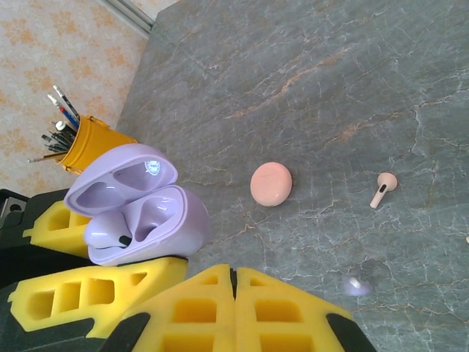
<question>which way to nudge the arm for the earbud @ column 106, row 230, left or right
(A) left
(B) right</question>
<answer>A</answer>
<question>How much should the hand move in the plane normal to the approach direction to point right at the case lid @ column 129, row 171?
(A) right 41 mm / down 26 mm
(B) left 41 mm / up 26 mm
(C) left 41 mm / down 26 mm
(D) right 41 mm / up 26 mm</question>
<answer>B</answer>
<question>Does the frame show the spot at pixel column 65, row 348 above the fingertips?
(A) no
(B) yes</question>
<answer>A</answer>
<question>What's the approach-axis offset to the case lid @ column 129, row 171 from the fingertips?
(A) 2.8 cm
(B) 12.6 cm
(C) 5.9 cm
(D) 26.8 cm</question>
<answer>A</answer>
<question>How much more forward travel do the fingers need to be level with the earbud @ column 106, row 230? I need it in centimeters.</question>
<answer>1.6 cm.</answer>
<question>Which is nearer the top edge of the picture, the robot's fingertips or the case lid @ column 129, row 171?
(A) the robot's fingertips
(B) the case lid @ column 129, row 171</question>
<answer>B</answer>
